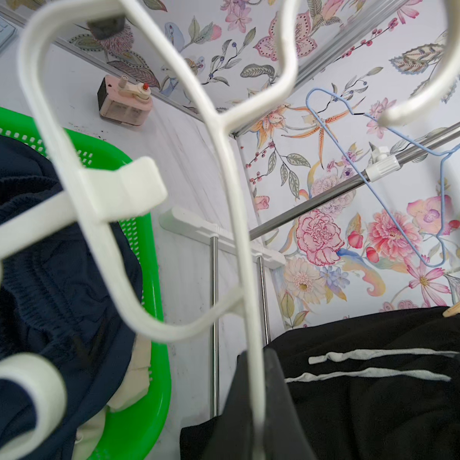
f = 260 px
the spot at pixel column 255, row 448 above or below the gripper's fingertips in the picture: below
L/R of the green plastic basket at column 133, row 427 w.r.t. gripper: left
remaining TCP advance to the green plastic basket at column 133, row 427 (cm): 10.0
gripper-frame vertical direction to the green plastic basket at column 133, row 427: down
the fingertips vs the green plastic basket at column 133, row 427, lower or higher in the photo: higher
